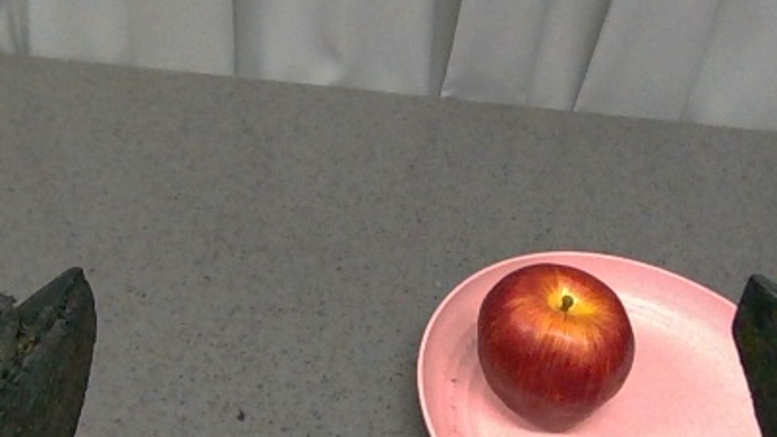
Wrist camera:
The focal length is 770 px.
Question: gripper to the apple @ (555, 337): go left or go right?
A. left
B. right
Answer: B. right

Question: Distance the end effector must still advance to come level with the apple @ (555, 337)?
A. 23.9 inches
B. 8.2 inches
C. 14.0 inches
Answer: B. 8.2 inches

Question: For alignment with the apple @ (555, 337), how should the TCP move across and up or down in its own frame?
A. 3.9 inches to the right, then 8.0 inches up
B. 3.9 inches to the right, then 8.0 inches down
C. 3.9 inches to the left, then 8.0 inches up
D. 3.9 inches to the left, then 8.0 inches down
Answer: B. 3.9 inches to the right, then 8.0 inches down

